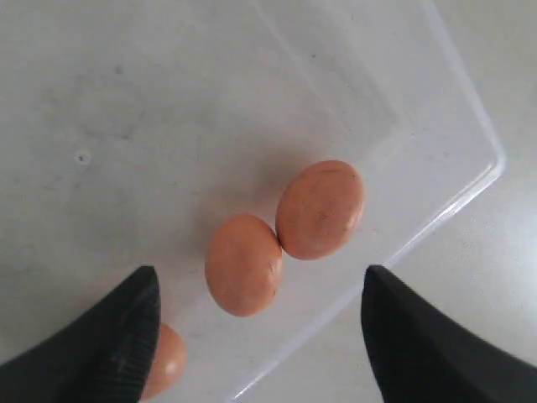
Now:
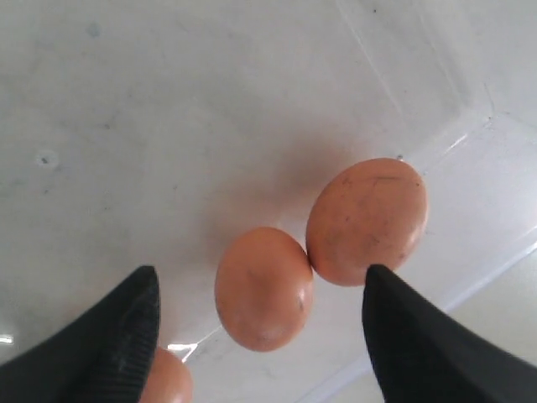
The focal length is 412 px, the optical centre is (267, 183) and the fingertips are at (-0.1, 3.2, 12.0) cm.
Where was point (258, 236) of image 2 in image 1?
[238, 221]
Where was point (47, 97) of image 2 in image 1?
[84, 114]
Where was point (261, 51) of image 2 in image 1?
[236, 83]
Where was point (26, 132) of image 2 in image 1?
[69, 137]
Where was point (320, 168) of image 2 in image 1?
[285, 170]
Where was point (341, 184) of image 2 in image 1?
[300, 179]
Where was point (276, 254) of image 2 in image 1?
[252, 236]
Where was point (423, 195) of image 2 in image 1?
[358, 183]
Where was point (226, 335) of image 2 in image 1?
[215, 304]
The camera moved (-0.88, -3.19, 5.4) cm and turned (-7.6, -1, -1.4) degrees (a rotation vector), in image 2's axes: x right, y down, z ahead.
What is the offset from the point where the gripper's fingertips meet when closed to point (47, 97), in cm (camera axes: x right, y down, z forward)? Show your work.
Match in image 1: (84, 114)
Lens distortion: small
Without the rotation = (84, 114) rotated by (7.6, 1, 1.4) degrees = (89, 52)
Disparity in y = 52 − 97 = -45 px
Pixels from centre = 52 − 183 = -131 px
Depth = (focal length × move down − pixels from centre × move ahead) / disparity = (412 × (-3.19) − (-131) × 5.4) / (-45) = (-1314.28 − (-707.4)) / (-45) = -606.88 / (-45) = 13.5 cm
Right of the camera ≈ -7.1 cm
Down from the camera ≈ -2.8 cm
Offset = (right, down, depth) − fingertips = (-7.1, -2.8, 13.5) − (-0.1, 3.2, 12.0) = (-7.0, -6.0, 1.5) cm
Is that point where the fingertips would close? no
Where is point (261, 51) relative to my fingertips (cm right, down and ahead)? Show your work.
Match in image 1: (236, 83)
Lens distortion: small
Without the rotation = (236, 83) rotated by (7.6, 1, 1.4) degrees = (245, 22)
Disparity in y = 22 − 51 = -29 px
Pixels from centre = 22 − 183 = -161 px
Depth = (focal length × move down − pixels from centre × move ahead) / disparity = (412 × (-3.19) − (-161) × 5.4) / (-29) = (-1314.28 − (-869.4)) / (-29) = -444.88 / (-29) = 15.3 cm
Right of the camera = (x − centre x) × depth / focal length = (261 − 267) × 15.3 / 412 = -0.2 cm
Down from the camera = (y − centre y) × depth / focal length = (51 − 183) × 15.3 / 412 = -4.9 cm
Offset = (right, down, depth) − fingertips = (-0.2, -4.9, 15.3) − (-0.1, 3.2, 12.0) = (-0.1, -8.1, 3.3) cm
Is that point where the fingertips would close? no
